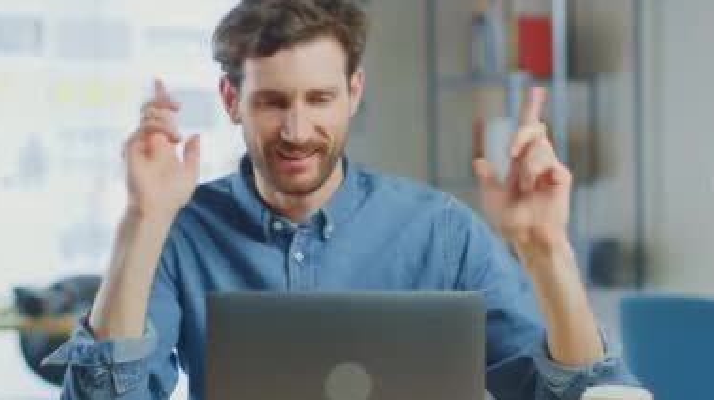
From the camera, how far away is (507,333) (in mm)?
2588

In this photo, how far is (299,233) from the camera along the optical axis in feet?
8.66

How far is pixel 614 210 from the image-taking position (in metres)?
7.99

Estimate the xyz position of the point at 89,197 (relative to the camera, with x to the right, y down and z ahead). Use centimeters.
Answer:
(-118, -1, 795)

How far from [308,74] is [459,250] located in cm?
35

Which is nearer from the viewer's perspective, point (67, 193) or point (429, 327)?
point (429, 327)

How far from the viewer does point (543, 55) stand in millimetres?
7923

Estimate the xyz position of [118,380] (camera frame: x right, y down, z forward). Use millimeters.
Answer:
(-323, 244, 2430)

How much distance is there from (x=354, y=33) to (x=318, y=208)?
27 centimetres

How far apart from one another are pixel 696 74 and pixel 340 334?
5.56 metres

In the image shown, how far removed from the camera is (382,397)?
2113 mm

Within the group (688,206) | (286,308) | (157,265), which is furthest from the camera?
(688,206)

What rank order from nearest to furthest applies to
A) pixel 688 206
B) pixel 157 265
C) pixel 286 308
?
1. pixel 286 308
2. pixel 157 265
3. pixel 688 206

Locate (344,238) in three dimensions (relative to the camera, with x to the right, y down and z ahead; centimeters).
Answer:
(-2, 6, 266)

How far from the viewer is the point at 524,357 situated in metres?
2.53

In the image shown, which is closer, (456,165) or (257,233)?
(257,233)

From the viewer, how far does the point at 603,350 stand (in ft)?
7.97

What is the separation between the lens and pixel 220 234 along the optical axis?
2.66 m

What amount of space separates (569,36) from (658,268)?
1.16 meters

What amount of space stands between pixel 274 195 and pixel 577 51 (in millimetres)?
5673

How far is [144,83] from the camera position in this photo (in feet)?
26.5

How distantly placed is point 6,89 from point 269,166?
215 inches

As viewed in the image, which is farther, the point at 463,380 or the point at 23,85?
the point at 23,85
